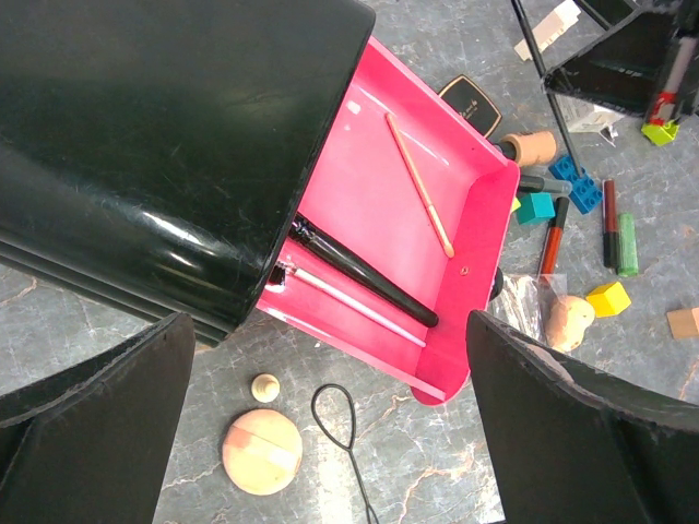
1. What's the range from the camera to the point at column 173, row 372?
12.6cm.
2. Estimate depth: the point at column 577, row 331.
44.1cm.
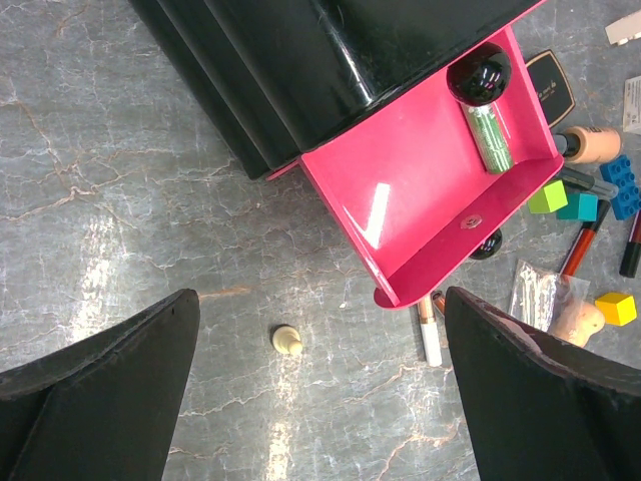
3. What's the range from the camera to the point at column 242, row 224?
32.8cm.
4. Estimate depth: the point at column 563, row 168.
41.8cm.
